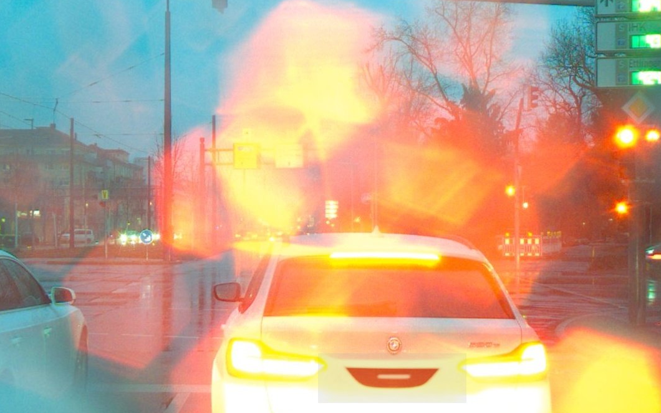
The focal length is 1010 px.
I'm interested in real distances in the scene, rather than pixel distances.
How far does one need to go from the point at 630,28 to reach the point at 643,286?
12.5 m

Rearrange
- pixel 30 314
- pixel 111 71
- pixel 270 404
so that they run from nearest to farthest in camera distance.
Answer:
pixel 270 404 < pixel 30 314 < pixel 111 71

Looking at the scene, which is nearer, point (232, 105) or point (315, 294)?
point (315, 294)

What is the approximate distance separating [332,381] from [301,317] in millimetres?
329

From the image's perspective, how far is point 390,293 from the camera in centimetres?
492

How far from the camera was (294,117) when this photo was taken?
228 ft

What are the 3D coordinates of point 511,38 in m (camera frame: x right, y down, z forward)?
(3.01, -2.65, 16.78)

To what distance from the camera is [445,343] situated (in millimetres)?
4840

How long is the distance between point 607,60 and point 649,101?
946 millimetres

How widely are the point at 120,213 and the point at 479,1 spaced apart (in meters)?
34.4

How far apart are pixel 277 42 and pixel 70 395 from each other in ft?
203

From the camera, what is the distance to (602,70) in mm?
16506

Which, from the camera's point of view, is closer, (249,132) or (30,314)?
(30,314)

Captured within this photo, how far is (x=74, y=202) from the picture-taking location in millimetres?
48112

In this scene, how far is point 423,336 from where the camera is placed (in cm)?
487

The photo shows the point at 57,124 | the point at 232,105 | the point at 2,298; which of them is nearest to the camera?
the point at 2,298

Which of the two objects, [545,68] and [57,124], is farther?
[57,124]

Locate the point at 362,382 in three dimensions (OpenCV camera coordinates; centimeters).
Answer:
(15, 80, 480)

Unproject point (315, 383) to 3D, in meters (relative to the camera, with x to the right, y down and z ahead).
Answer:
(-0.07, 0.81, 4.84)

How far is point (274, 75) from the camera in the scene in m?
68.9

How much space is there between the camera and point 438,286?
16.1 ft

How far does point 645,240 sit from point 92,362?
216 inches

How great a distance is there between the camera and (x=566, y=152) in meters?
16.8
